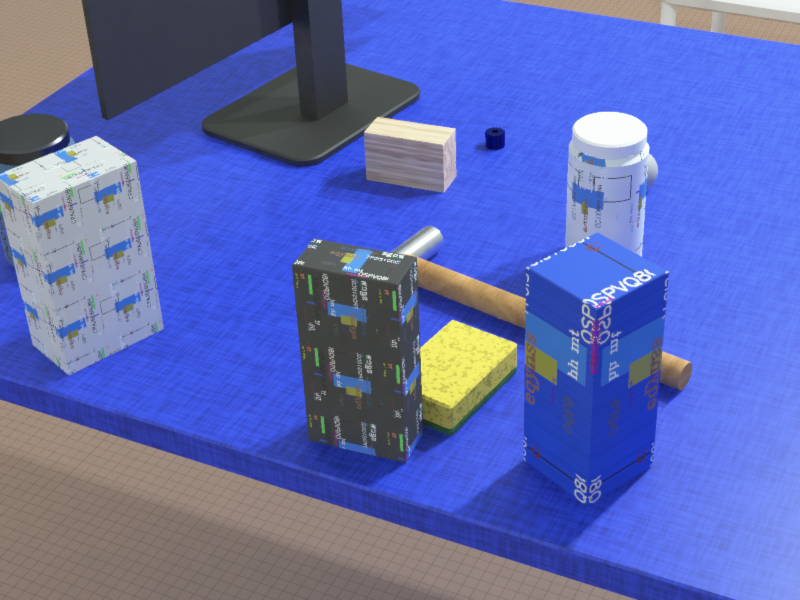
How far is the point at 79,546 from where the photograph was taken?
211.9cm

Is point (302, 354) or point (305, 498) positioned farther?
point (305, 498)

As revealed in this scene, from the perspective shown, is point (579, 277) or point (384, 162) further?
point (384, 162)

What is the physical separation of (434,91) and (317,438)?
638 mm

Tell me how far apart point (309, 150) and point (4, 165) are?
35.3cm

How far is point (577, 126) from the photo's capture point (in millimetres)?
1271

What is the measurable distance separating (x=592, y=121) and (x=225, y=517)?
3.616 ft

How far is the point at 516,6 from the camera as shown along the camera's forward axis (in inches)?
72.84

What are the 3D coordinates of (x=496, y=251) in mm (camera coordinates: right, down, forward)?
(93, -47, 1362)

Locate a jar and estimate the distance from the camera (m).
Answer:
(607, 179), 1.256 m

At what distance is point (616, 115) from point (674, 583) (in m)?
0.468

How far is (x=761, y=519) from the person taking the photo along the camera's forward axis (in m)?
1.046

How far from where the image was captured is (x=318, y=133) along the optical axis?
1.556 m

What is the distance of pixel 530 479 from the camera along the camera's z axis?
1092 millimetres

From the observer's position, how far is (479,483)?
109.0 cm

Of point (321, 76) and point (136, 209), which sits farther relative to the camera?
point (321, 76)

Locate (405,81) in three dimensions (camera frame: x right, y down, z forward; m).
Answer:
(0.006, -0.256, 1.655)

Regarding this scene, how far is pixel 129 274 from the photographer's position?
1223mm
